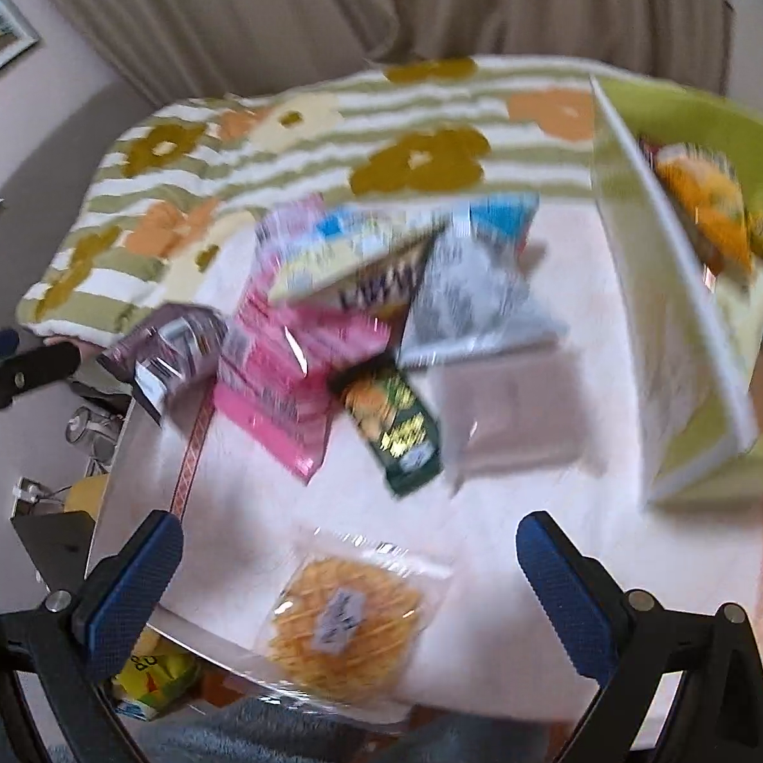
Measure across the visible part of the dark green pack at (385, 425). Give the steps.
Physical span ~ 4.8 cm
Endpoints: (363, 439), (424, 403)
Span in the image = sqrt((424 - 363)**2 + (439 - 403)**2) = 71 px
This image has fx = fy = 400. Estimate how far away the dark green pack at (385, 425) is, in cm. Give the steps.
Distance from the camera = focal length * physical span / span in the image = 400 * 4.8 / 71 = 27.0 cm
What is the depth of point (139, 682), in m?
0.757
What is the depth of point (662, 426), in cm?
17.2
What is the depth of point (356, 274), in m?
0.230
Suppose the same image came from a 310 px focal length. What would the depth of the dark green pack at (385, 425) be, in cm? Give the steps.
Distance from the camera = focal length * physical span / span in the image = 310 * 4.8 / 71 = 21.0 cm
